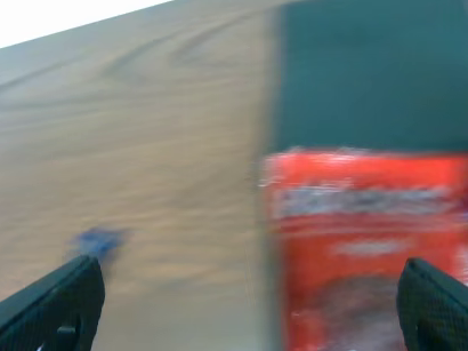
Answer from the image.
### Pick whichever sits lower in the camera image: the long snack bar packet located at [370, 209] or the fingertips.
The fingertips

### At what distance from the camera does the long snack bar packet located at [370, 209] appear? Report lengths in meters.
0.206 m

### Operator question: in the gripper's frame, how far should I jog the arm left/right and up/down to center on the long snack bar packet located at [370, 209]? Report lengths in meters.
Right: 0.069 m, down: 0.050 m

